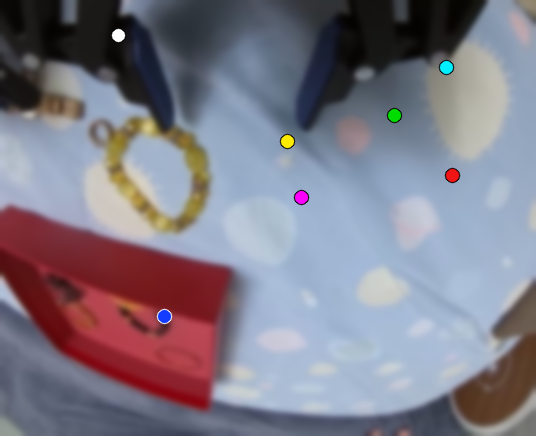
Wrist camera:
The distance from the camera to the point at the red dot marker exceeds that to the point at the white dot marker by 73 millimeters.
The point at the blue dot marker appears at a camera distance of 232 millimeters.
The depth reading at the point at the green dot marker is 116 millimeters.
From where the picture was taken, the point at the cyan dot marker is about 97 millimeters away.
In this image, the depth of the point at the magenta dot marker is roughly 147 millimeters.
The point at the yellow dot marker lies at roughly 130 millimeters from the camera.
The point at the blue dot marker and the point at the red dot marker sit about 255 millimeters from each other.
